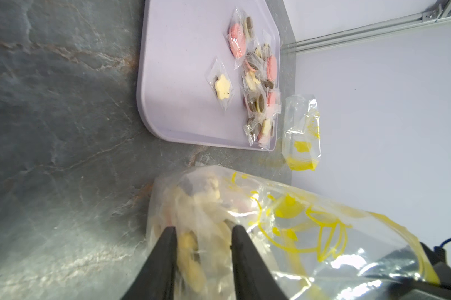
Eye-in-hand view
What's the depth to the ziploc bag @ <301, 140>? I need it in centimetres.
52
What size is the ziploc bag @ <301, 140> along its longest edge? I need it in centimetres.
20
